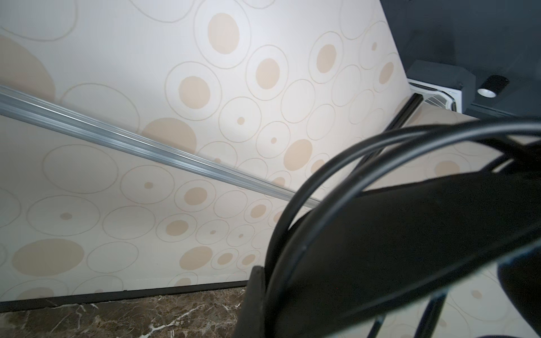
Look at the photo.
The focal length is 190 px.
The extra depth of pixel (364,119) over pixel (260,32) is 11 inches.
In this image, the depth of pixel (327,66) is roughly 19 inches.
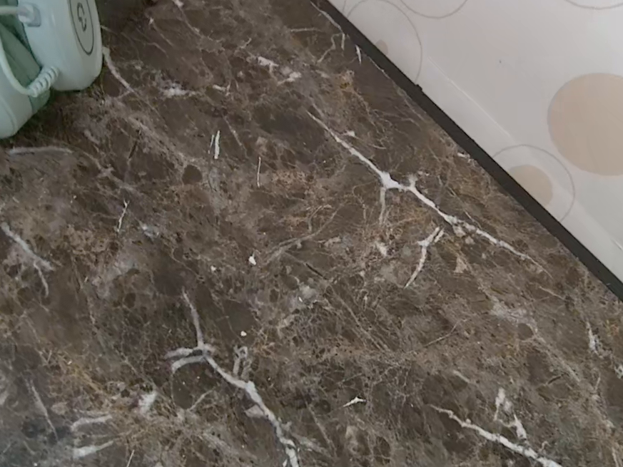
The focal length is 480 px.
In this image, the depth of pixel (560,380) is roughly 17 inches.
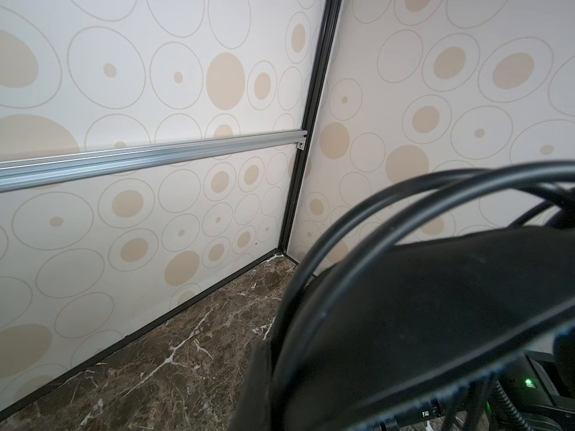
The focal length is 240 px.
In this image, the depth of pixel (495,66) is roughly 20 inches.
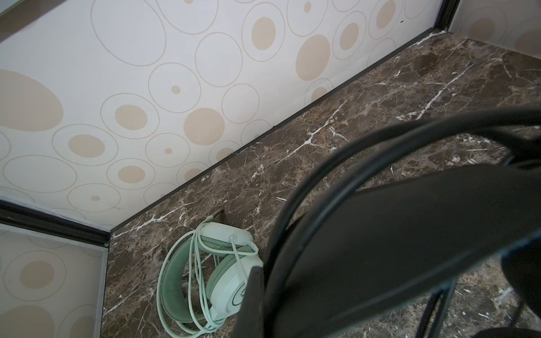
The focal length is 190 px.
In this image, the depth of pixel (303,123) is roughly 21 inches.
